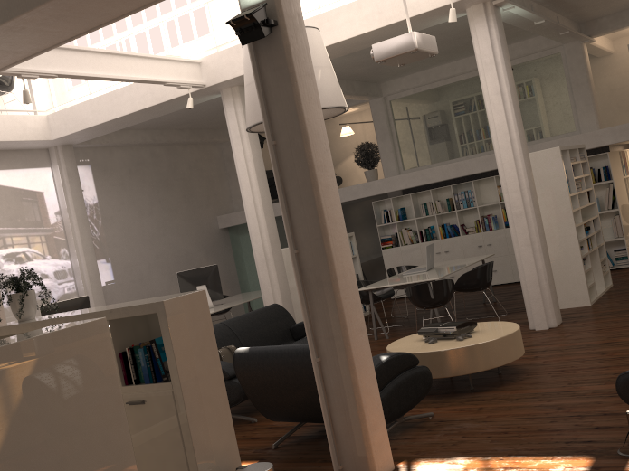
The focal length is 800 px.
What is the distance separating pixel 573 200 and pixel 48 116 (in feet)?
33.4

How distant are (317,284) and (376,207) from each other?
529 inches

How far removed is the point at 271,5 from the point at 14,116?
10.2 m

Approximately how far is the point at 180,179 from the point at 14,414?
16.3 meters

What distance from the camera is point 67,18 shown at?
8.64m

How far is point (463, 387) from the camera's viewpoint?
31.6 feet

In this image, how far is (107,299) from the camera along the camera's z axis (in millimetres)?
17887

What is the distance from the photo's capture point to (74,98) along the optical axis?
1708 cm

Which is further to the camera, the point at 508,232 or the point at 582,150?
the point at 508,232

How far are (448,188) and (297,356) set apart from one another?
12.3 meters

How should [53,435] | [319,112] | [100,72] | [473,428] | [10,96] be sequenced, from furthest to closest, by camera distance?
[10,96] → [100,72] → [473,428] → [319,112] → [53,435]

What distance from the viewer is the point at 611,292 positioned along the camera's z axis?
1461 centimetres

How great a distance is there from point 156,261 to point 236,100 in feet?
20.6

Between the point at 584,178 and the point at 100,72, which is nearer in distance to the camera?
the point at 100,72

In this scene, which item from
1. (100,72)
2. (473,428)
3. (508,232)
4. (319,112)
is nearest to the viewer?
(319,112)

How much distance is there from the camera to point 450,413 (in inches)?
338

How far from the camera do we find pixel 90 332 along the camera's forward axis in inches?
215

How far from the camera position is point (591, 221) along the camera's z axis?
48.6ft

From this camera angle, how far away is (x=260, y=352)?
320 inches

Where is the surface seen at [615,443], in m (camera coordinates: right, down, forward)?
(2.47, 1.71, 6.73)

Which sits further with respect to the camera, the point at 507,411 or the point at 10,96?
the point at 10,96

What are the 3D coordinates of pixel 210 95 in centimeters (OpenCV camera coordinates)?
(-195, -262, 1494)

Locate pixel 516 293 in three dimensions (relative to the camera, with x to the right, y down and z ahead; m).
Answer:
(4.17, 1.20, 16.90)
